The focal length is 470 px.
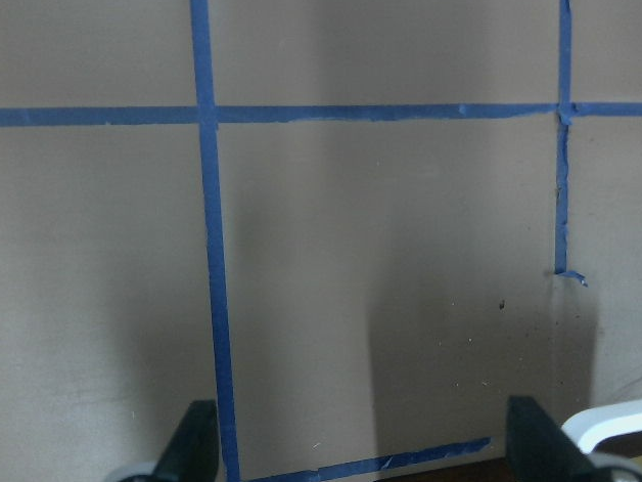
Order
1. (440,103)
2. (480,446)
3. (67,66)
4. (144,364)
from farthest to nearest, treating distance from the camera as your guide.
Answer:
(480,446), (440,103), (144,364), (67,66)

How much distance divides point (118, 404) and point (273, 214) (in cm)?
15.0

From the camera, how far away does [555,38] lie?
1.080 ft

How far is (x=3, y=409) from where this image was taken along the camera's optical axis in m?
0.275

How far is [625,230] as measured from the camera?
0.356 m

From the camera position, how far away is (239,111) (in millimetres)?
288

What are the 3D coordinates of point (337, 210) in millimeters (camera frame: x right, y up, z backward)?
(11, 20, -307)

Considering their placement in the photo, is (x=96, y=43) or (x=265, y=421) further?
(x=265, y=421)

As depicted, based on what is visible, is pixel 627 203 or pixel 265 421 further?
pixel 627 203

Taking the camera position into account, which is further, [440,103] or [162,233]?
[440,103]

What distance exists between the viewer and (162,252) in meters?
0.286

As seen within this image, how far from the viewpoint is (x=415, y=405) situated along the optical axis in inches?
13.04

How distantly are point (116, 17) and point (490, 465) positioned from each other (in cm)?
38.6

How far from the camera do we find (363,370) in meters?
0.321

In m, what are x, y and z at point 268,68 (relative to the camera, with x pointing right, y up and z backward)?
(-0.032, 0.105, -0.289)

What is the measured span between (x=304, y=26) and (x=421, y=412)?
0.269m

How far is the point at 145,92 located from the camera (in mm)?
275

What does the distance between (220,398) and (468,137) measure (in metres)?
0.238

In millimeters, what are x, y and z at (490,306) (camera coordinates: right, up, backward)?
(120, -47, -337)

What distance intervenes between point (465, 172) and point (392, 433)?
0.187 metres

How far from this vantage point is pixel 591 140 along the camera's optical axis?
0.343 m

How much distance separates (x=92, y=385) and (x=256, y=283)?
114mm

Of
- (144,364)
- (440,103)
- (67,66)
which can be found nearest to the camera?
(67,66)
